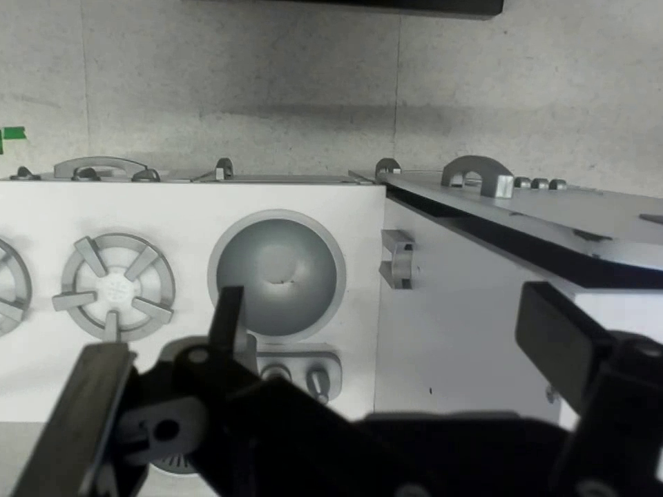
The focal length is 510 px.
Find a handle. Give the pixel, then the depth in inches.
(503, 186), 15.1 inches
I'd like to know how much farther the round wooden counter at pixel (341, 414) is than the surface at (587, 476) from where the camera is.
No round wooden counter visible.
dist the surface at (514, 172) to the surface at (134, 452)?
42.8 inches.
